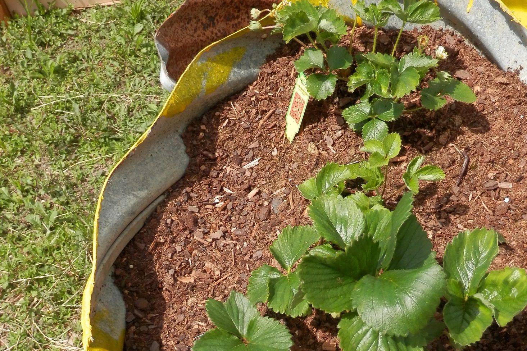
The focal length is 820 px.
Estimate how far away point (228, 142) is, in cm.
105.3
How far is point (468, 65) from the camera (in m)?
1.01
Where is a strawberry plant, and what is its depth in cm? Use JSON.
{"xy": [369, 64], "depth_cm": 96.7}
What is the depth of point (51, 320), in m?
1.23
